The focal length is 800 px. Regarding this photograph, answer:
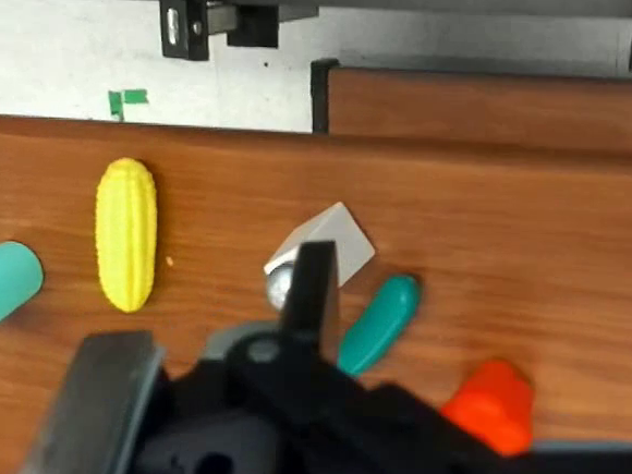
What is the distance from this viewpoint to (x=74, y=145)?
509mm

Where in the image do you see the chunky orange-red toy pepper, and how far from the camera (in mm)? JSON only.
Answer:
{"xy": [497, 408], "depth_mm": 390}

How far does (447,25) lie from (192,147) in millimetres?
797

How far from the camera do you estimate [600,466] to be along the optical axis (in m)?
0.09

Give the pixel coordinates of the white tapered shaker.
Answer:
(342, 237)

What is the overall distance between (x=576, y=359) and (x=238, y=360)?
35.6 centimetres

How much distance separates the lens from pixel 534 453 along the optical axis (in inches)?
3.73

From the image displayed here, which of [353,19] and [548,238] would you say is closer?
[548,238]

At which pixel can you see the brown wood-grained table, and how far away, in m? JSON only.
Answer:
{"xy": [568, 223], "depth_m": 0.409}

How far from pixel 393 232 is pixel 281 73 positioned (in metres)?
0.90

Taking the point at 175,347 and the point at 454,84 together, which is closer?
the point at 175,347

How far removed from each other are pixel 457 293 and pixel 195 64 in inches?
39.18

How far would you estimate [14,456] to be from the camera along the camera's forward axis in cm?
60.1

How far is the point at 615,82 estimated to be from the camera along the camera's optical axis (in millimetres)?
1009

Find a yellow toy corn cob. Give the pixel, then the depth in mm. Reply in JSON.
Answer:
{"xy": [126, 237], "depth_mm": 484}

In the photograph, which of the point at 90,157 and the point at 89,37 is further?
the point at 89,37

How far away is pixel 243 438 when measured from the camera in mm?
116

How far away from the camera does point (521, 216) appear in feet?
1.37

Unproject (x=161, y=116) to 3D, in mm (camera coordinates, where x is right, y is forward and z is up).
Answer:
(-259, 1397, 208)

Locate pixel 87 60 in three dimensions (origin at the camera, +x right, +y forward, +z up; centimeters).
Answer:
(-38.9, 142.0, 30.6)

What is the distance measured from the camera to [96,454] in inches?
3.86
